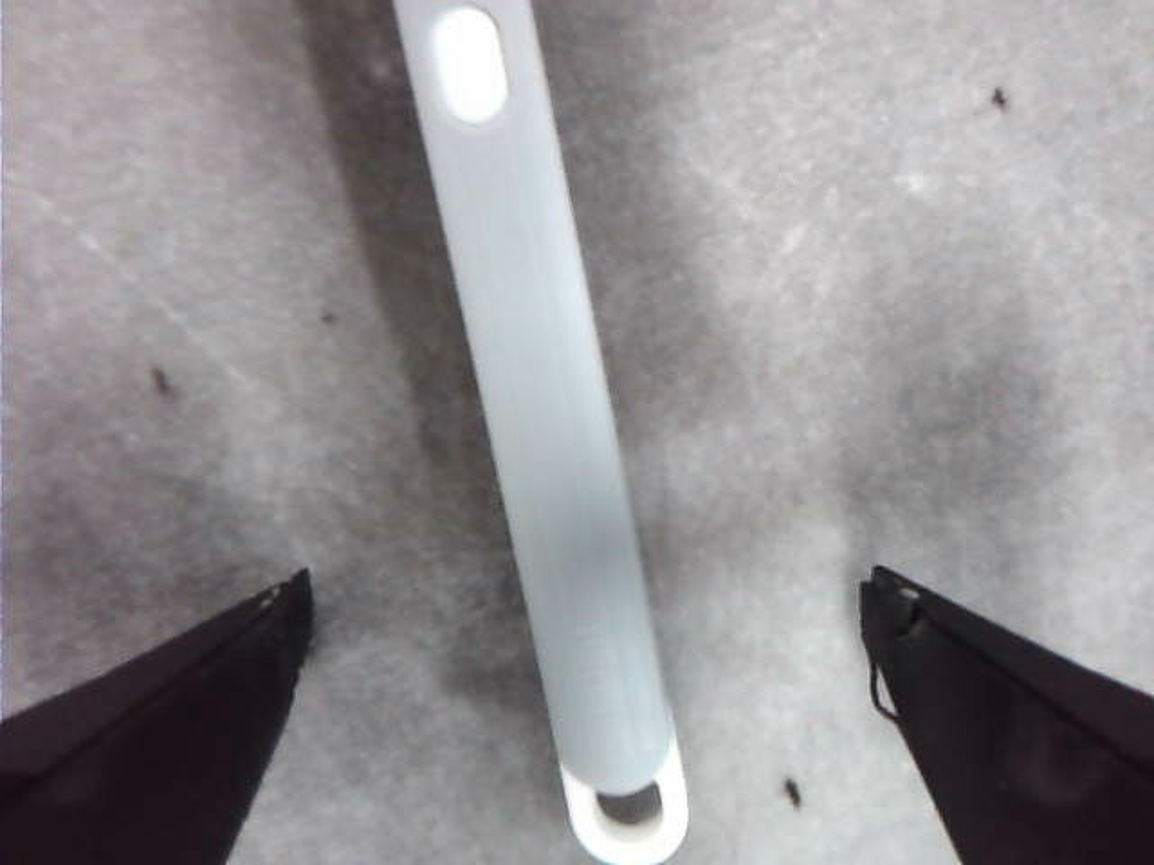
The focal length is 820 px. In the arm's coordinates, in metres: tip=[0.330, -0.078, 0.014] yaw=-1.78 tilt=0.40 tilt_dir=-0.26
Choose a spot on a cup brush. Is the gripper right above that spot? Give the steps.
Cup brush: pixel (541, 449)
Going straight down, the gripper lands at: (590, 599)
Error right in the image ≈ -0.007 m
Error up in the image ≈ 0.023 m
Image right, in the arm's axes = (cos(yaw), sin(yaw)) = (cos(-1.78), sin(-1.78)) = (-0.208, -0.978)
Image up, in the arm's axes = (-sin(yaw), cos(yaw)) = (0.978, -0.208)
Move = error right × image right + error up × image up = -0.007 × (-0.208, -0.978) + 0.023 × (0.978, -0.208) = (0.024, 0.002) m
Goal = tip + move = (0.330, -0.078) + (0.024, 0.002) = (0.354, -0.076) m
Length of the move = √(0.024² + 0.002²) = 0.024 m
Lined up (within 0.02 m)? 0.024 ≥ 0.02, so no
